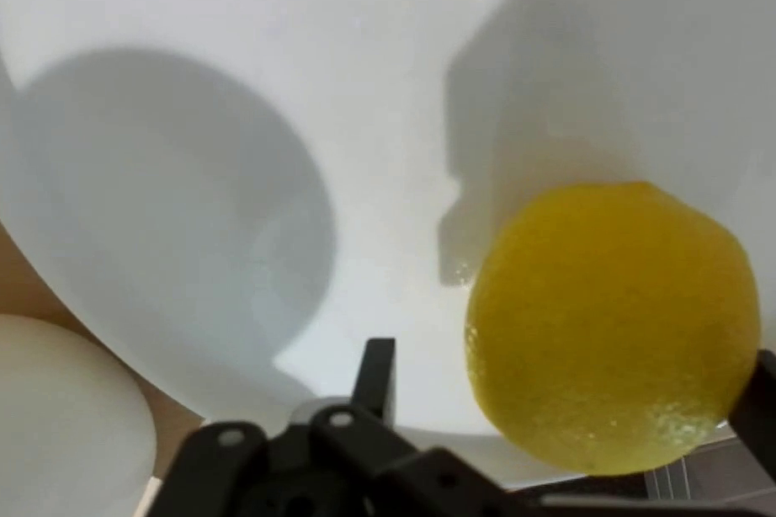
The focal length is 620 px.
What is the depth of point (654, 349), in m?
0.140
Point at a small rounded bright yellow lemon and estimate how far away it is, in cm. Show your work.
Position in the image: (613, 327)
Endpoints: (538, 458), (682, 203)
Span in the image = √((682 − 538)² + (458 − 203)²) = 293 px
True span ≈ 7.2 cm
Depth = focal length × true span ÷ span in the image = 620 × 7.2 ÷ 293 = 15.2 cm
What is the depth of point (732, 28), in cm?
15.8
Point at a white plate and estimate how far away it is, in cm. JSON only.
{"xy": [258, 154], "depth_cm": 16.4}
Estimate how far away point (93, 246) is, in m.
0.163
